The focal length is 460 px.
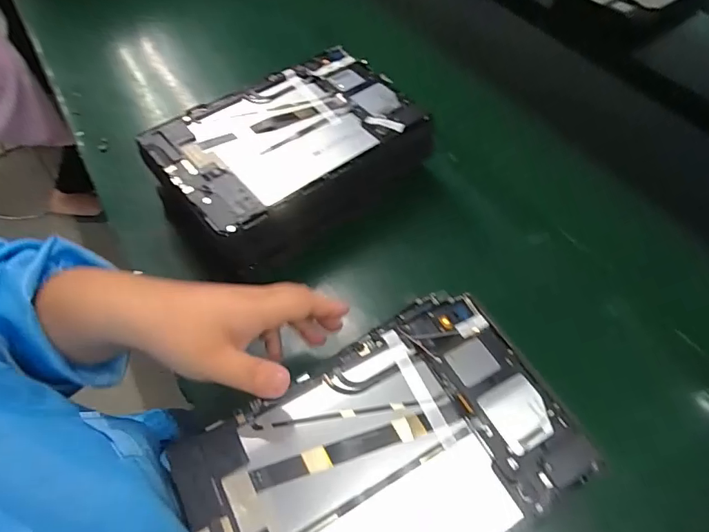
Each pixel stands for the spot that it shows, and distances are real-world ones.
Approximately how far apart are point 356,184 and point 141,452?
27.7 centimetres

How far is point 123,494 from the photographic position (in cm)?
23.9

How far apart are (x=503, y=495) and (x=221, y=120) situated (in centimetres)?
39.3

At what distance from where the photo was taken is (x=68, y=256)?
0.322 m

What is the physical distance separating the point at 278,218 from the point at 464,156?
0.937 feet

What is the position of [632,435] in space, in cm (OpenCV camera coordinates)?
(23.1, 14.1, 38.3)

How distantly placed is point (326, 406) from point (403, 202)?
0.240 metres

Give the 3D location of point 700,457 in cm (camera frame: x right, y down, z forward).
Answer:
(26.2, 14.6, 35.0)

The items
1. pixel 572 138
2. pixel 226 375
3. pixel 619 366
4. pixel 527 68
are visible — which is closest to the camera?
pixel 226 375

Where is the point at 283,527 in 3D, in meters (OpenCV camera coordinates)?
(-0.041, 0.152, 0.268)

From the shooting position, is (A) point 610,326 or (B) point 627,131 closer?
(A) point 610,326

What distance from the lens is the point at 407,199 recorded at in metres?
0.477

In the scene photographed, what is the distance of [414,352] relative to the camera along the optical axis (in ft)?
1.102

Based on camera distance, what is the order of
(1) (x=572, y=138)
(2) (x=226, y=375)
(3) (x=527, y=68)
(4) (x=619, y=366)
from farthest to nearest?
(3) (x=527, y=68) → (1) (x=572, y=138) → (4) (x=619, y=366) → (2) (x=226, y=375)

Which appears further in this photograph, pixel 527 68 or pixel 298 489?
pixel 527 68

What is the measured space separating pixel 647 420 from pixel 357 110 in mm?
375

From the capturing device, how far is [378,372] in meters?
0.327

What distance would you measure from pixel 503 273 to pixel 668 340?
0.154 meters

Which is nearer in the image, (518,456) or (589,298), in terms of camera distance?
(518,456)

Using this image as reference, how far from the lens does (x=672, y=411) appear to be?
377 mm

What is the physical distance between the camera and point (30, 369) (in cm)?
28.9

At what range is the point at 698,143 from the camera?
23.80 inches

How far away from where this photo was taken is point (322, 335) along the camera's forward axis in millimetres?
369
